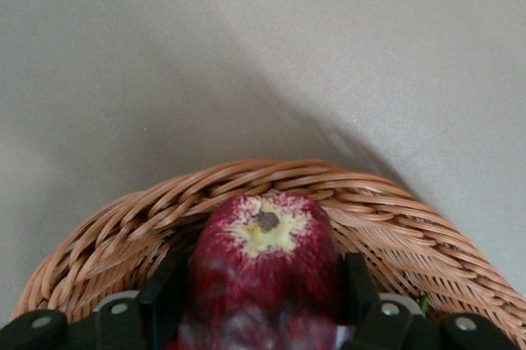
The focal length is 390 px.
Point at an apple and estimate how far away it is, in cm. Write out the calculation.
Pixel: (265, 258)
Edge pixels: (188, 282), (343, 282)
Span in pixels = 343 - 188 = 155 px
Physical span ≈ 5.5 cm
Depth = focal length * physical span / span in pixels = 390 * 5.5 / 155 = 13.8 cm
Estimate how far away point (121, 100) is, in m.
0.208
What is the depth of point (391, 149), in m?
0.229
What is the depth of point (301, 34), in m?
0.208
